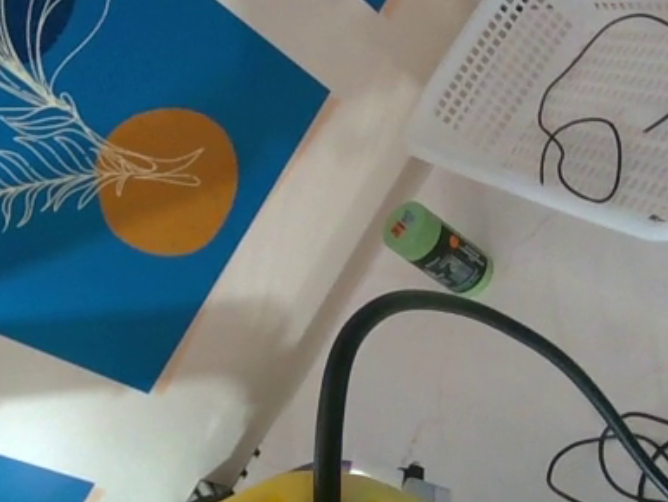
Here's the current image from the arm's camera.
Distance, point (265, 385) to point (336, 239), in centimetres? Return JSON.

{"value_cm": 20.6}

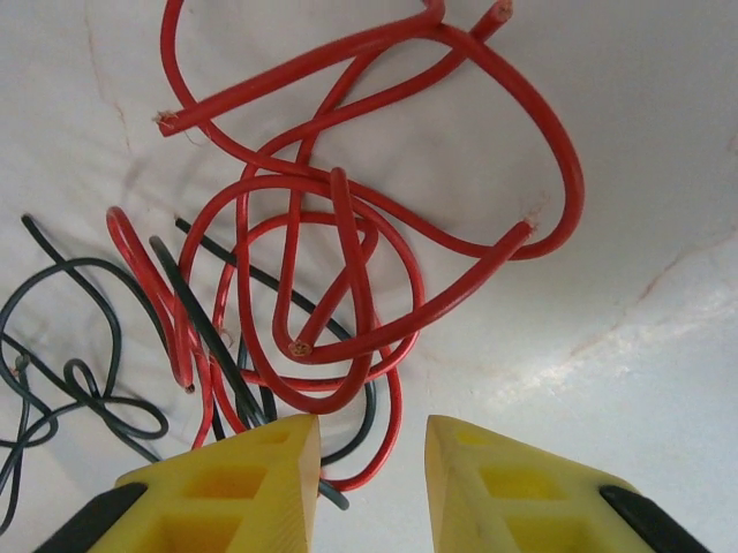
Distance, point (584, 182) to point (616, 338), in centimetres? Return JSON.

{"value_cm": 3.8}

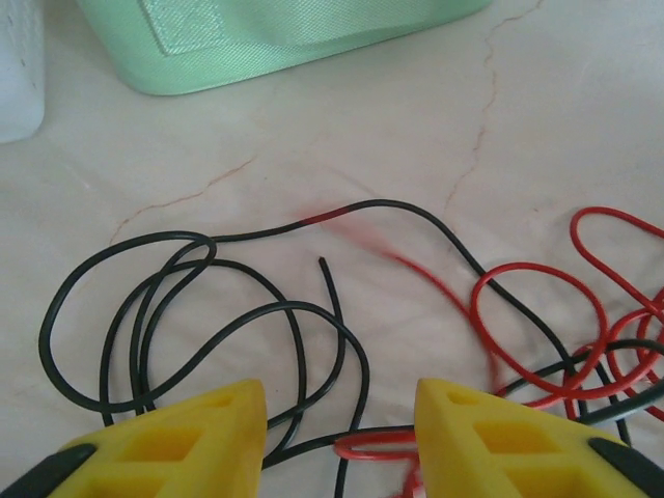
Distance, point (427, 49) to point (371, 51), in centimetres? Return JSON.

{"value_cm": 3.4}

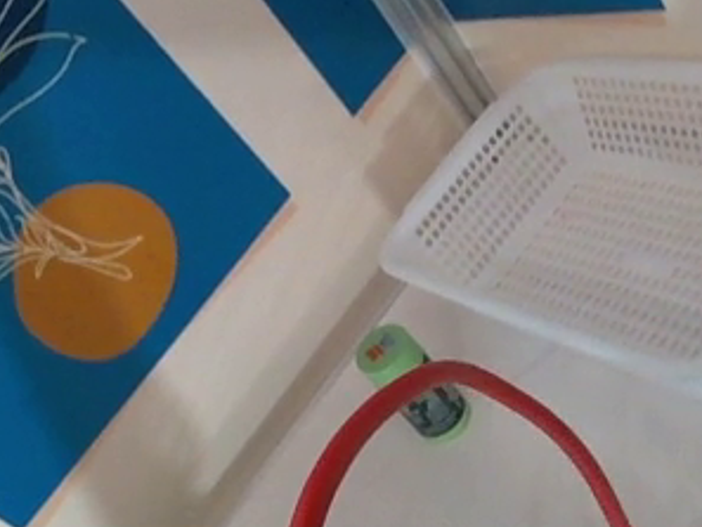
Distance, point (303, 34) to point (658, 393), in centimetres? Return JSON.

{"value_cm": 47.2}

